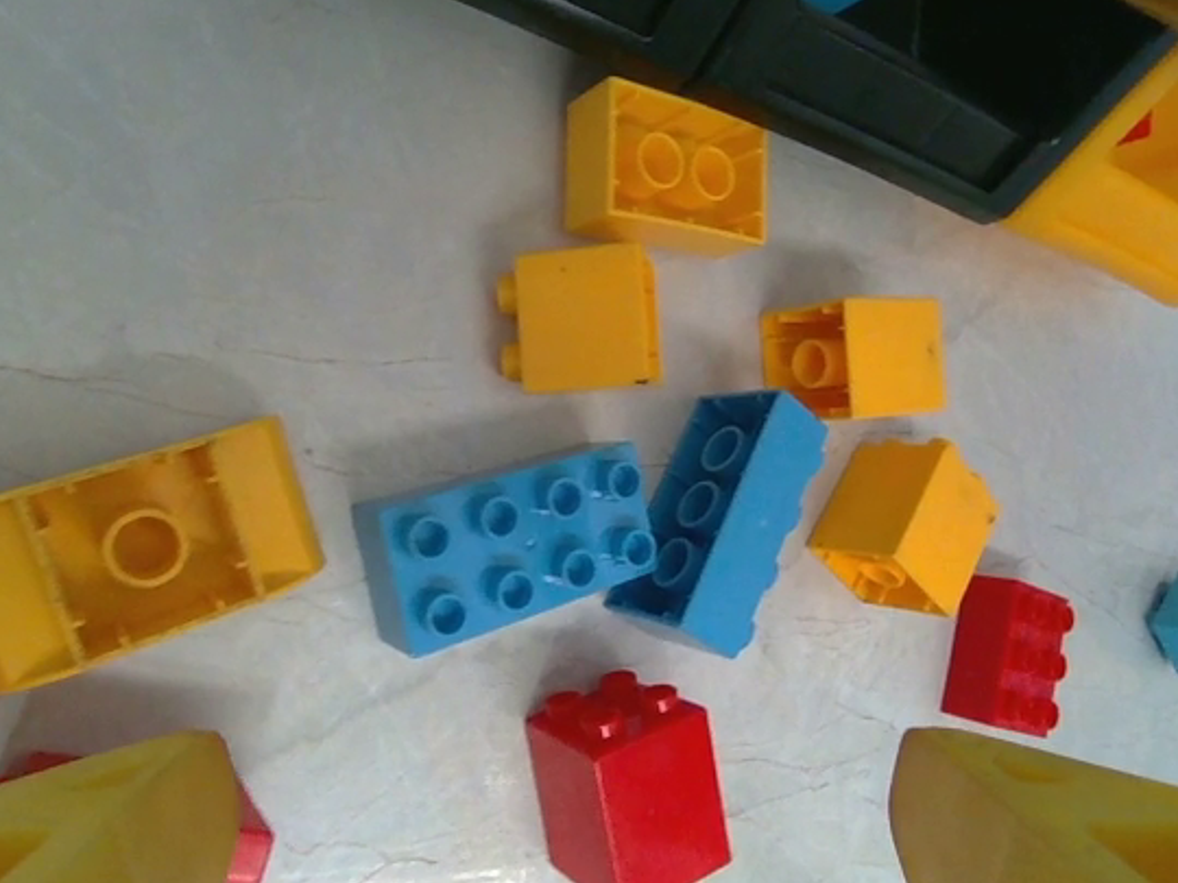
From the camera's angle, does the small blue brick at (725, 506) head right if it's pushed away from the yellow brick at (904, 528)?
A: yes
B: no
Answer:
B: no
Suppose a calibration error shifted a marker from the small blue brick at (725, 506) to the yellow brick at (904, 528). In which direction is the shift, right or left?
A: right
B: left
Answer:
A: right
